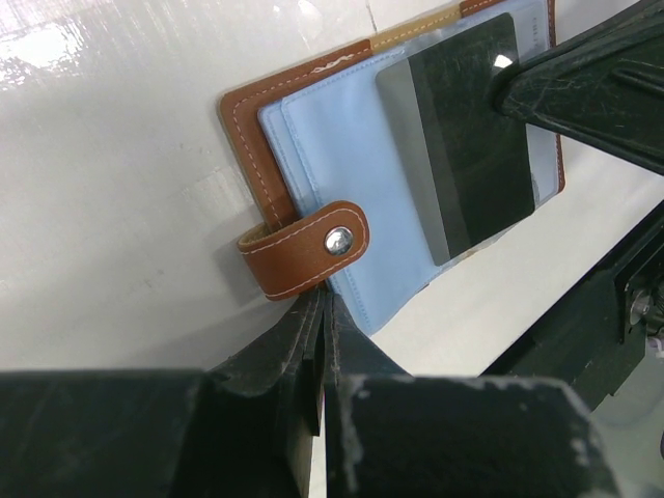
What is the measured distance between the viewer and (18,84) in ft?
0.313

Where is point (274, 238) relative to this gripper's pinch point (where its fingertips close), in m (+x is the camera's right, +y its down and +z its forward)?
(-0.013, -0.019, -0.028)

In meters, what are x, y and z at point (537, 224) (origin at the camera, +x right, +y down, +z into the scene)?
(0.114, -0.012, 0.224)

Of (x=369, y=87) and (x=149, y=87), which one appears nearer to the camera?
(x=149, y=87)

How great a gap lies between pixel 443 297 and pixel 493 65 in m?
0.103

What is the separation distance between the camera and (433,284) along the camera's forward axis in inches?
7.50

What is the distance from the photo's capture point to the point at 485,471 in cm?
2.9

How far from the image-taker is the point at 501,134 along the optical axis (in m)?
0.167

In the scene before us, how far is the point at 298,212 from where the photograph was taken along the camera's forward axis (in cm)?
13.4

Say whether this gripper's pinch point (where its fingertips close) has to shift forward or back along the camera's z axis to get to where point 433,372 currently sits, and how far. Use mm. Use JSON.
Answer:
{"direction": "forward", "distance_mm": 61}

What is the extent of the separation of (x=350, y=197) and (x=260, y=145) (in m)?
0.035

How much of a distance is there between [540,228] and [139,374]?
9.24 inches

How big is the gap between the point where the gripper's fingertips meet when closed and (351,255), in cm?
2.6

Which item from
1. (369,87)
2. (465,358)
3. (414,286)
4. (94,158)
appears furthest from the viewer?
(465,358)

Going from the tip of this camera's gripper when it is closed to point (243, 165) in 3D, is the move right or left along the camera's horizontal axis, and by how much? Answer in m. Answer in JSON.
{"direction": "left", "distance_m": 0.023}

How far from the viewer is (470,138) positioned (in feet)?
0.521

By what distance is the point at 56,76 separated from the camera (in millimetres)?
99

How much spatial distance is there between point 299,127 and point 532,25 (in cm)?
10.9

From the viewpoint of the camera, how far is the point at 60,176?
104 millimetres

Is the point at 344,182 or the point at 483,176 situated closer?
the point at 344,182

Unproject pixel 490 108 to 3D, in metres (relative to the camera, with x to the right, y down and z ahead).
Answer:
(0.062, -0.054, 0.159)

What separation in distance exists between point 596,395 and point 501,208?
254mm

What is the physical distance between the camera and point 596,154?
0.239 meters

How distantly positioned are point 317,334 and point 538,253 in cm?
17.8

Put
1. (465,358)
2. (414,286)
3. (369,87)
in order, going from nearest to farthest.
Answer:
(369,87) → (414,286) → (465,358)

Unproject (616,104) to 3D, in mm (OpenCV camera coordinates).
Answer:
(99, -49, 139)

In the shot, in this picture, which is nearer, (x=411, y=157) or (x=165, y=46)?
(x=165, y=46)
